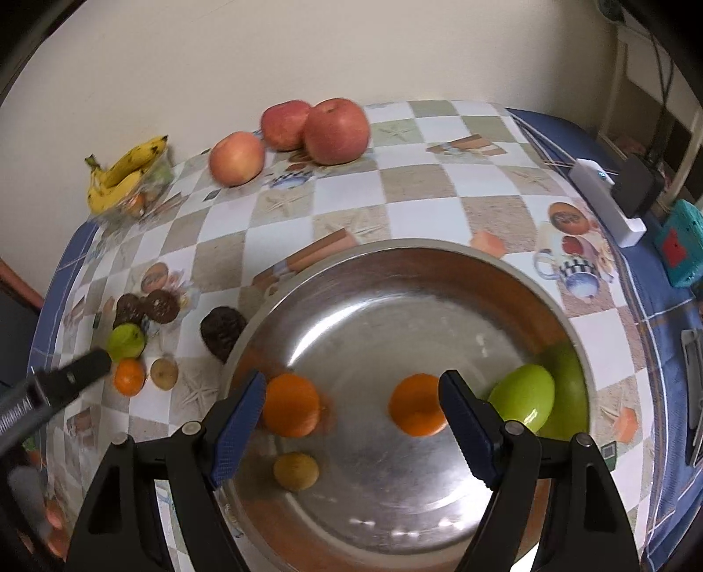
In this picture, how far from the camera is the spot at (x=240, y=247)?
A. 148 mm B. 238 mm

B

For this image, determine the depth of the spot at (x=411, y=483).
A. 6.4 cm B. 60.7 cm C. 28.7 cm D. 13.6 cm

D

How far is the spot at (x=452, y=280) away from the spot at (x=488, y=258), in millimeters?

29 mm

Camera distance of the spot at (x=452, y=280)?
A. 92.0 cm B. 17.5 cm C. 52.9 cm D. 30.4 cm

B

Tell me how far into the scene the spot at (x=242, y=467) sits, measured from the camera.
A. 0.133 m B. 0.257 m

A

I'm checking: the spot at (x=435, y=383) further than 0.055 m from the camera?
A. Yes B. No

A

